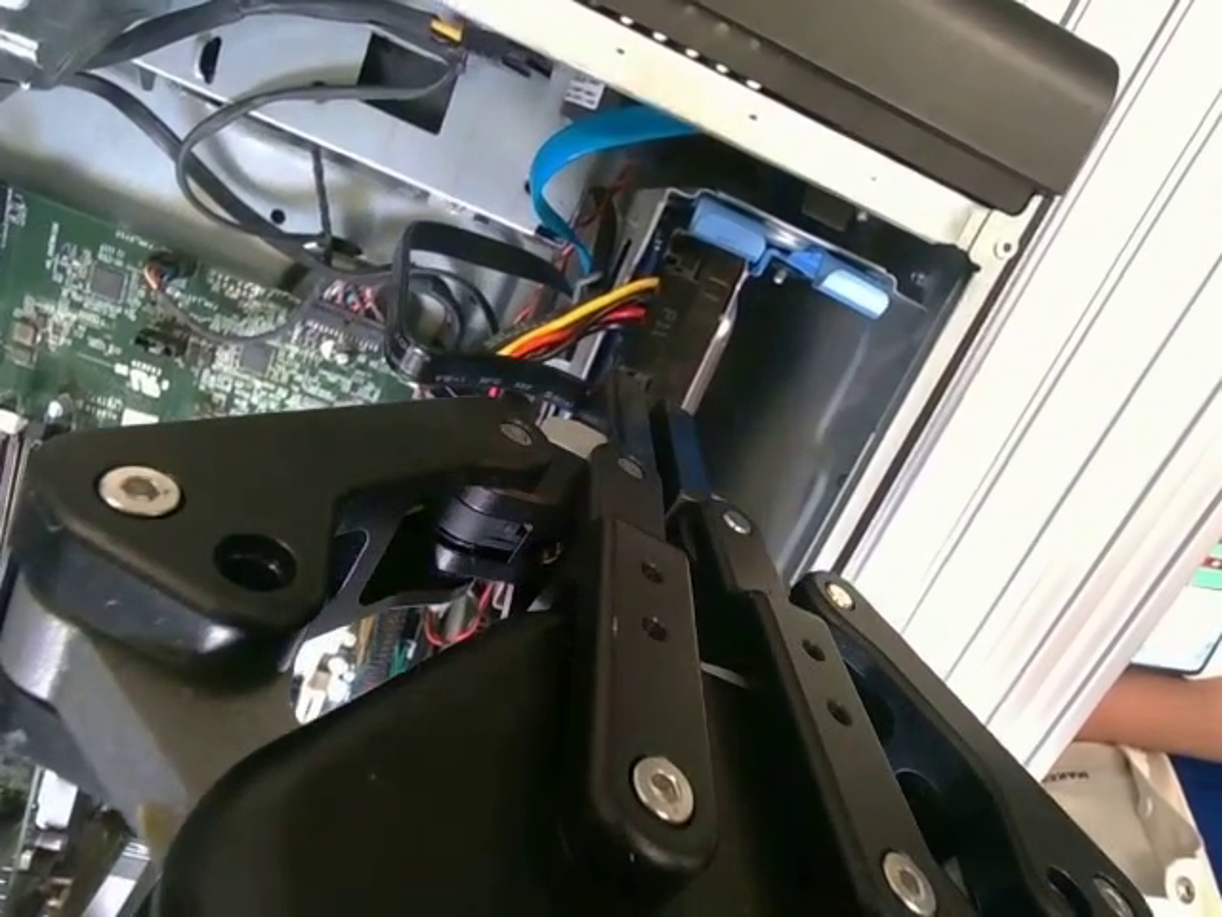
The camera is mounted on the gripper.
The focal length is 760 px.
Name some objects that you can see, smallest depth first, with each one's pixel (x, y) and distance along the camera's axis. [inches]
blue flat cable: [636, 125]; 6.2 in
blue flat cable: [715, 222]; 6.4 in
black cable: [245, 106]; 7.8 in
black cable: [298, 312]; 11.4 in
green circuit board: [83, 327]; 11.4 in

